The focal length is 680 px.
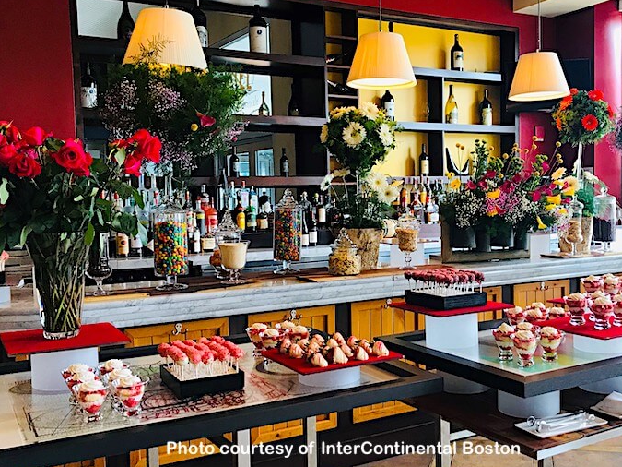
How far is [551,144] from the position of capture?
7.66 m

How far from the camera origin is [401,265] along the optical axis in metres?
3.96

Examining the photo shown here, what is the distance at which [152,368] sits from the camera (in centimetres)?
213

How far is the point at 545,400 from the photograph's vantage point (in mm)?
2312

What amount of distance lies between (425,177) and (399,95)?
896 millimetres

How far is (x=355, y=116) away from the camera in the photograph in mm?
3705

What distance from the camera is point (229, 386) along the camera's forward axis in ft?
6.18

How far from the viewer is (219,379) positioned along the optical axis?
6.16ft

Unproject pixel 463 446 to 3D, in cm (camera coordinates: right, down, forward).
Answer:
(88, 122, 391)

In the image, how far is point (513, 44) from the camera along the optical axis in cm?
726

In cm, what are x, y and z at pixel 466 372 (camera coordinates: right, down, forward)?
(50, 45, 219)

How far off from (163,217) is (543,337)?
1.71 meters

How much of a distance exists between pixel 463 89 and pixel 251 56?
2.66 meters

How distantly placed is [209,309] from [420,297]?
110 cm

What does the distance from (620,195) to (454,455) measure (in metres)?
4.43

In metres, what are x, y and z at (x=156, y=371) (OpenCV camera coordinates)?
(-0.47, 0.42, 2.10)

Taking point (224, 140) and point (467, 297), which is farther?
point (224, 140)

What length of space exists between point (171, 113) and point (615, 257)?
2.96m

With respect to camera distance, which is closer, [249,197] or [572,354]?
[572,354]

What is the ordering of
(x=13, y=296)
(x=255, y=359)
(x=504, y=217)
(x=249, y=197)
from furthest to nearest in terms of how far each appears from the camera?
(x=249, y=197)
(x=504, y=217)
(x=13, y=296)
(x=255, y=359)

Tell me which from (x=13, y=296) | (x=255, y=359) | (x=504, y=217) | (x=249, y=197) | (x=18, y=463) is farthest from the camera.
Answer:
(x=249, y=197)

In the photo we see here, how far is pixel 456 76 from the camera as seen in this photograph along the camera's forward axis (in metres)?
6.95

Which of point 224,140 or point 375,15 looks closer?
point 224,140
